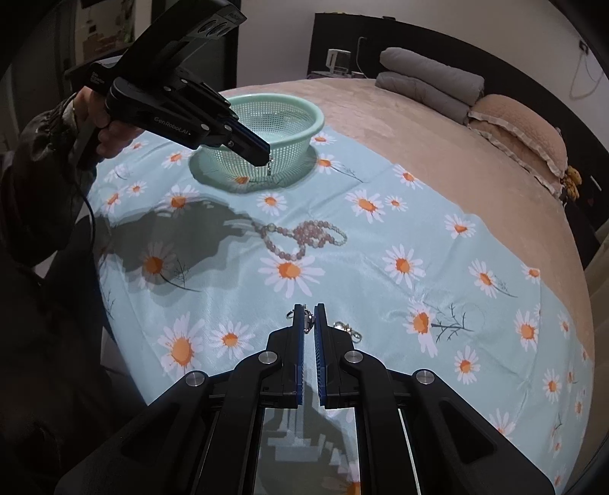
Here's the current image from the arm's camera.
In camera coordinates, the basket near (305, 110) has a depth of 0.35 m.
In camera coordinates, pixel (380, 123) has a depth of 0.54 m.
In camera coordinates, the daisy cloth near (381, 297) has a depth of 0.23 m.
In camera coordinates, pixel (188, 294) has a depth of 0.20 m.
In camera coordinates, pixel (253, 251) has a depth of 0.24 m.
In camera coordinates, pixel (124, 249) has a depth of 0.23 m.
